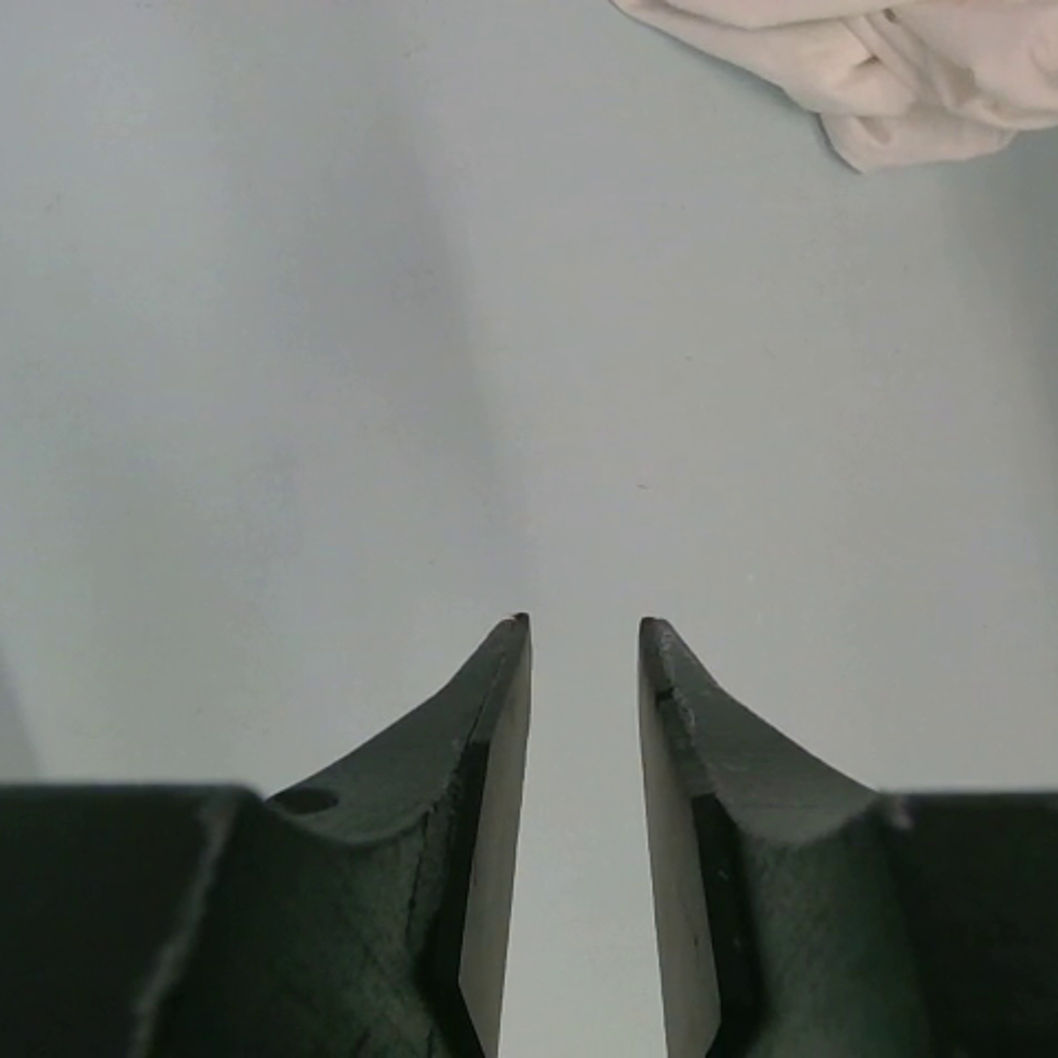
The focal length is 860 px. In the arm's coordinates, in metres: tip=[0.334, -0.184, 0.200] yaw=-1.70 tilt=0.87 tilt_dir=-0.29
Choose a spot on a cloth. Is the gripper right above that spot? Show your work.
Cloth: pixel (909, 82)
Where the gripper would land: (496, 563)
Offset right in the image ≈ 0.156 m
Offset up in the image ≈ 0.181 m
Image right, in the arm's axes = (cos(yaw), sin(yaw)) = (cos(-1.70), sin(-1.70)) = (-0.129, -0.992)
Image up, in the arm's axes = (-sin(yaw), cos(yaw)) = (0.992, -0.129)
Move = offset right × image right + offset up × image up = 0.156 × (-0.129, -0.992) + 0.181 × (0.992, -0.129) = (0.159, -0.178) m
Target = tip + move = (0.334, -0.184) + (0.159, -0.178) = (0.493, -0.362) m
Length of the move = √(0.159² + (-0.178)²) = 0.239 m
Lined up (within 0.02 m)? 0.239 ≥ 0.02, so no
